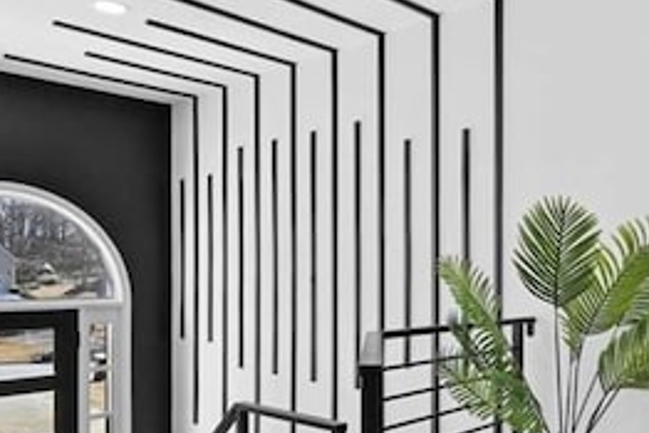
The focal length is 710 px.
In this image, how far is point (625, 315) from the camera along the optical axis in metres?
2.69

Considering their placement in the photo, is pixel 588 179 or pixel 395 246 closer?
pixel 588 179

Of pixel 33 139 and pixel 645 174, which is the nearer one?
pixel 645 174

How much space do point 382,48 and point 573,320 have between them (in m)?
2.33

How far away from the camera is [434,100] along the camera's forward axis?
4.07 meters

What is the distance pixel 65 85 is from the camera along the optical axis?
6203mm

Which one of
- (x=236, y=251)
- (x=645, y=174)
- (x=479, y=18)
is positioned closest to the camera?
(x=645, y=174)

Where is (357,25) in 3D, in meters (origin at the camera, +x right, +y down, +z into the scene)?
(0.23, -1.08, 4.30)

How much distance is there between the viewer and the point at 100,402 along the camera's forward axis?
6.39m

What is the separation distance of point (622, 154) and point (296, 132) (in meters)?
2.55

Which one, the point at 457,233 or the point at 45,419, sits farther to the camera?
the point at 45,419

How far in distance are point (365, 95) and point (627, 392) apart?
97.8 inches

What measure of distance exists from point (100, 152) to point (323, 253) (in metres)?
2.45

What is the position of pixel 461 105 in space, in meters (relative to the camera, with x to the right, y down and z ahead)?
(0.77, -0.59, 3.91)

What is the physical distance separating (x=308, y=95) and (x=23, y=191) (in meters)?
2.47

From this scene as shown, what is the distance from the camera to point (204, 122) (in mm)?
6243

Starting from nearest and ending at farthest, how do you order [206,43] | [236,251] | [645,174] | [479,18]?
[645,174], [479,18], [206,43], [236,251]

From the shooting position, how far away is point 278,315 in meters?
5.21

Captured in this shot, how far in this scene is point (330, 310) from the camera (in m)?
4.74

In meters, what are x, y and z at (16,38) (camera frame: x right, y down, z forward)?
(-1.86, -1.07, 5.03)

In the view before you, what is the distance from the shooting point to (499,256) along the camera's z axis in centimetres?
358

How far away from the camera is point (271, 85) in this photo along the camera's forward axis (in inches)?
214

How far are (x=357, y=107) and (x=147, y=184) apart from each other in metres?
2.61
